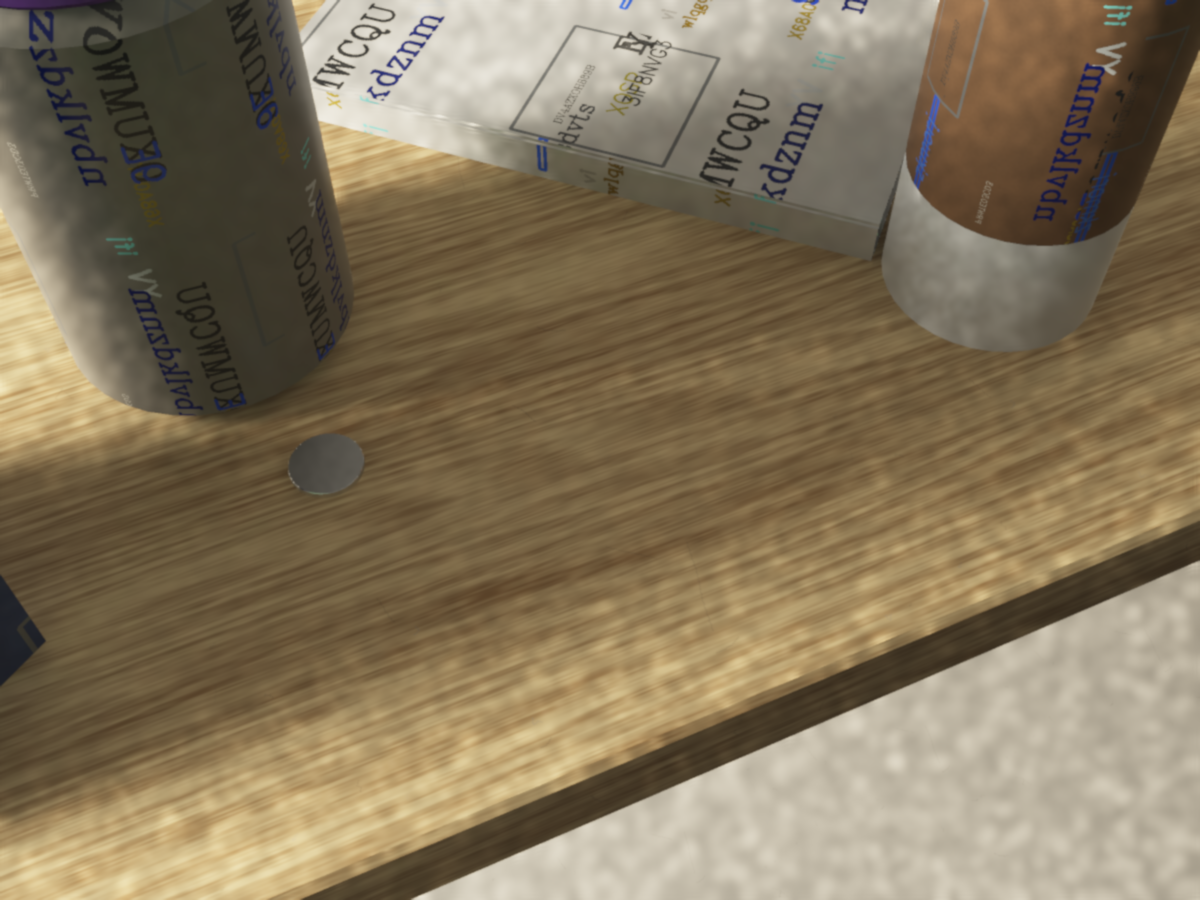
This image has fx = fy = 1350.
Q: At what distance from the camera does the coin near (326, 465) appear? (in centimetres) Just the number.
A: 34.3
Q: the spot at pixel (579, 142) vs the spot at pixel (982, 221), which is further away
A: spot at pixel (579, 142)
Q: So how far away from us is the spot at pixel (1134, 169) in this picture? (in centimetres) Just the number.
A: 32.3
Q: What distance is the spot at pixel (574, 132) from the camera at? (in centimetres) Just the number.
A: 40.2
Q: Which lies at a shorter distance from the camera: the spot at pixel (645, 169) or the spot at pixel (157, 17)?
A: spot at pixel (157, 17)
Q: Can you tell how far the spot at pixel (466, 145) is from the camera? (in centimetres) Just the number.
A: 41.1
